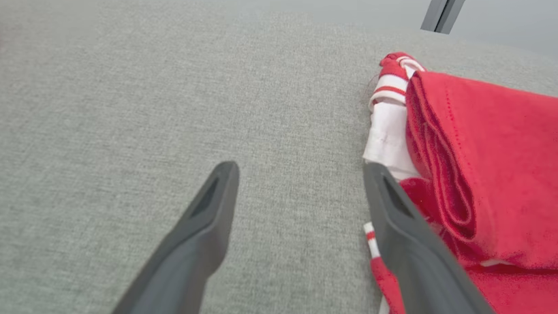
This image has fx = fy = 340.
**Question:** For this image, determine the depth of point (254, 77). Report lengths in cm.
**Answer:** Roughly 24.6 cm.

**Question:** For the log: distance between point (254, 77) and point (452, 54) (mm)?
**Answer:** Roughly 198 mm.

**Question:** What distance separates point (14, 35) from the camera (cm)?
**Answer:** Roughly 27.0 cm.

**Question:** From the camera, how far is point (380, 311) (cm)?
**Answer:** Roughly 13.9 cm.

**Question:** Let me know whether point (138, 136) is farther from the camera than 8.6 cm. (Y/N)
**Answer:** Y.

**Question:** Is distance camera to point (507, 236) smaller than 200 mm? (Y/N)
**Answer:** Y.

